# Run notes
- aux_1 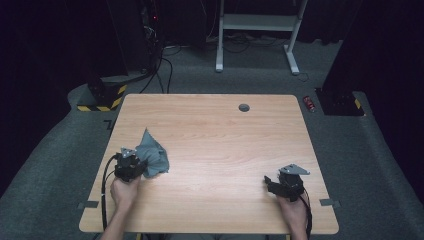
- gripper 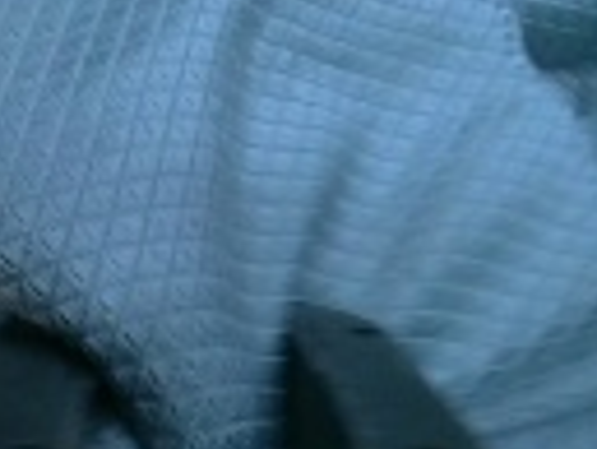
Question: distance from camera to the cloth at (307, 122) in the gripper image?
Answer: The camera is 4.1 inches from the cloth at (307, 122) in the gripper image.

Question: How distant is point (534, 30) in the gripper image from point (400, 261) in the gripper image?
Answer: It comes to 1.5 inches.

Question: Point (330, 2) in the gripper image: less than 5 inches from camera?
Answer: yes

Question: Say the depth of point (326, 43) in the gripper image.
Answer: Depth: 4.2 inches.

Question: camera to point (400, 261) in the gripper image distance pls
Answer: About 4.1 inches.

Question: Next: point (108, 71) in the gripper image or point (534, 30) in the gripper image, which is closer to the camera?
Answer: Point (108, 71) in the gripper image is closer.

